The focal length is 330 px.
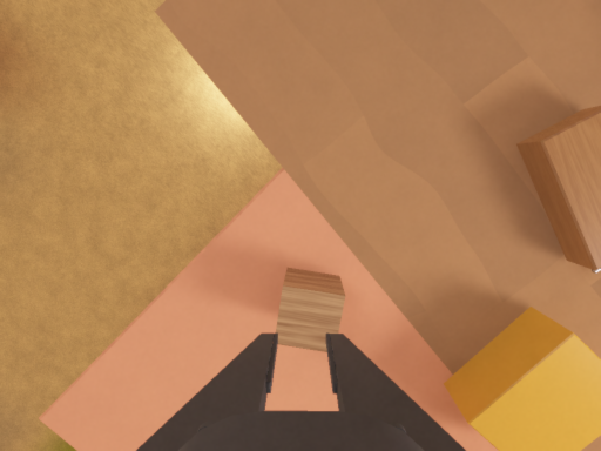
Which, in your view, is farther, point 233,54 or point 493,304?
point 493,304

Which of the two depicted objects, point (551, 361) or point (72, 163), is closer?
point (551, 361)

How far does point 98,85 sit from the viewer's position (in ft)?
3.625

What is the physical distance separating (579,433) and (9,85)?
158.6cm

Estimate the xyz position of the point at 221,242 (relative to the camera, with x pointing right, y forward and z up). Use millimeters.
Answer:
(-57, 238, -12)

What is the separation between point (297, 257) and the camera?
238 mm

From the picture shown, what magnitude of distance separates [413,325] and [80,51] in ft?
4.385

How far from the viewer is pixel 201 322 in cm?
24.9

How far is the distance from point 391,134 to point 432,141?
28 millimetres

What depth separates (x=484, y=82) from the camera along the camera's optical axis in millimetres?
215

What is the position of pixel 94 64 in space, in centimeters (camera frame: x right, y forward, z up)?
(-68.2, 109.4, 53.4)

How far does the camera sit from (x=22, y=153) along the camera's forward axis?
1151 mm

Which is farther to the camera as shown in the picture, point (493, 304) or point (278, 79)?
point (493, 304)

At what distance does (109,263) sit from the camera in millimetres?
1209

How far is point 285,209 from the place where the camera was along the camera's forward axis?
0.763 feet

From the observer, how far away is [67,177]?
1160 mm

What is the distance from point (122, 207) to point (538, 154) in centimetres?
124.2
